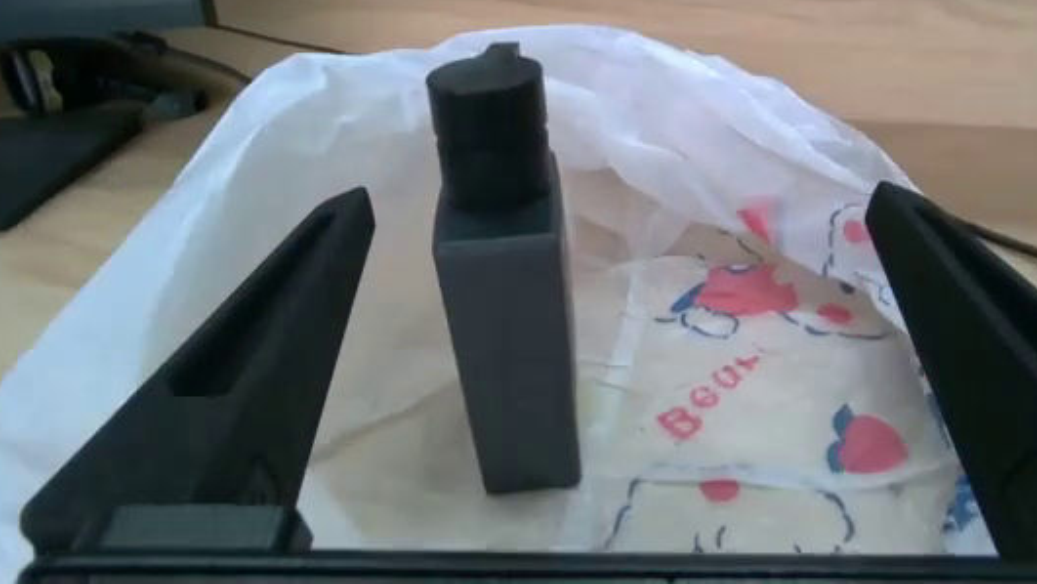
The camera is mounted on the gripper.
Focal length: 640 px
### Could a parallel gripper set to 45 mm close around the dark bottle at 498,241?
Yep.

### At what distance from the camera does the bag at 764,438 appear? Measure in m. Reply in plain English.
The bag at 764,438 sits 0.230 m from the camera.

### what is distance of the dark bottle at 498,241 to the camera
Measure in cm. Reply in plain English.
The estimated depth of the dark bottle at 498,241 from the camera is 16.4 cm.

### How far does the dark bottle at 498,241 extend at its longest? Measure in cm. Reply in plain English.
Based on the photo, the length of the dark bottle at 498,241 is estimated at 14.1 cm.

